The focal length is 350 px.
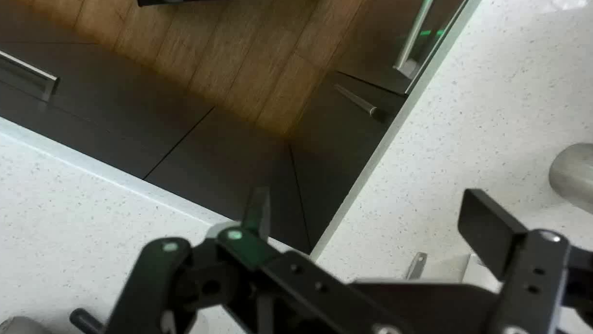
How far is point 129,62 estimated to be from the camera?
4.069ft

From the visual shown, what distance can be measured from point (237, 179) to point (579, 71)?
55.7 centimetres

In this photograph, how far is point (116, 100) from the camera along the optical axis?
2.578 feet

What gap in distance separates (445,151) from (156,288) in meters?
0.448

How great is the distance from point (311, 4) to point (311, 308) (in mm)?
1351

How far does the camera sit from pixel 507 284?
8.7 centimetres

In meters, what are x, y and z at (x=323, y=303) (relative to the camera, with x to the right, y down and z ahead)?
(0.006, 0.031, 0.080)

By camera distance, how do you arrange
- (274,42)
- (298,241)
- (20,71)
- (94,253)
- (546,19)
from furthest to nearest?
(274,42) > (20,71) > (298,241) > (94,253) > (546,19)

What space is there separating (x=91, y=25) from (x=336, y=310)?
1.482 meters

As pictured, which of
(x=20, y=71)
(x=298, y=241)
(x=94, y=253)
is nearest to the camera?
(x=94, y=253)

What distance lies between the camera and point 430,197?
1.600 ft

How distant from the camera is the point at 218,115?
3.845 feet

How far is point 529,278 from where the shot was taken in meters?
0.089

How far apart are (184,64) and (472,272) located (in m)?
1.170

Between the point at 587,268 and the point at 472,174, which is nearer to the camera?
the point at 587,268

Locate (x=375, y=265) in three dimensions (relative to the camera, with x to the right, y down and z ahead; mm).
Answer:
(114, 143, 513)

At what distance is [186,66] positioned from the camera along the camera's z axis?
131.5 centimetres

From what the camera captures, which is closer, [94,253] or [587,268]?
[587,268]

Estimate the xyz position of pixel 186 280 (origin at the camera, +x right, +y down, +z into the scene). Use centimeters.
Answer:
(-3.1, 3.2, 10.1)

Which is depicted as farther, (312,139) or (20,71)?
(312,139)

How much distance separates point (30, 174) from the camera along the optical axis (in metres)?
0.435

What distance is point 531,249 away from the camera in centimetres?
10.7

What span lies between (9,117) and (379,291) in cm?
56.7
